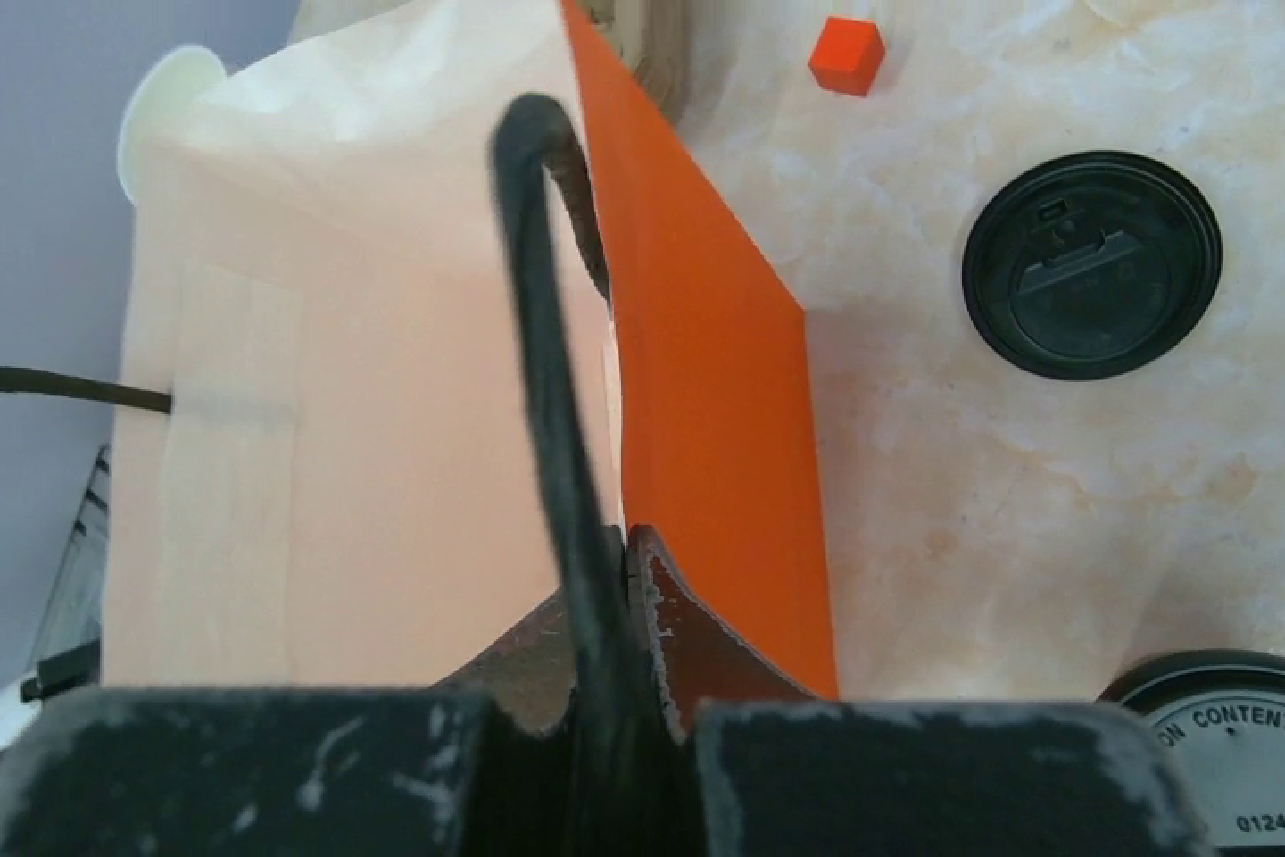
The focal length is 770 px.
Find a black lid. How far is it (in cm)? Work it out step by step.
Position in the image: (1091, 257)
Edge pixels: (1074, 156), (1110, 375)
Span in pixels = sqrt((1110 - 1074)**2 + (375 - 156)**2) = 222 px
True span ~ 9.0 cm
Depth = focal length * true span / span in pixels = 770 * 9.0 / 222 = 31.2 cm
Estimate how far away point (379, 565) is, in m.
0.265
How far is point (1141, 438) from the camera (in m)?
0.318
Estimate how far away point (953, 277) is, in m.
0.358
